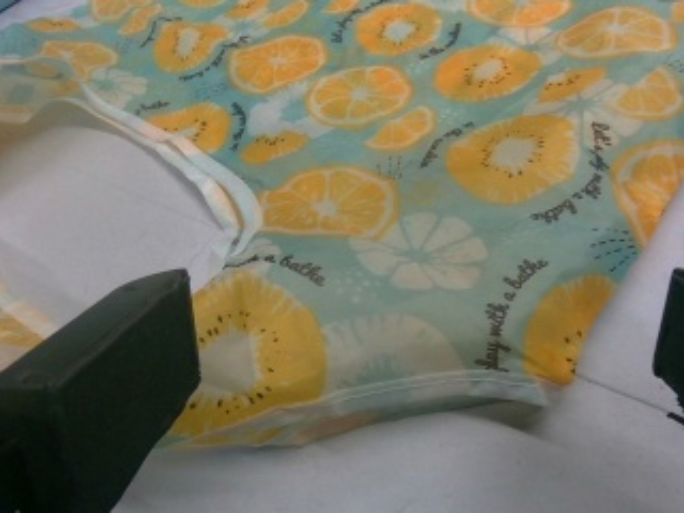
Query: pixel column 676, row 424 vs pixel column 67, row 298, which is further away
Result: pixel column 67, row 298
Query: pixel column 646, row 272 vs pixel column 355, row 125, which is further away
Result: pixel column 355, row 125
Query: pixel column 507, row 184 vs pixel column 347, row 283, which is further away
Result: pixel column 507, row 184
Query: Checking: how far is pixel column 287, row 469 from my camera right now? Use cm. Digits only.
Result: 13.2
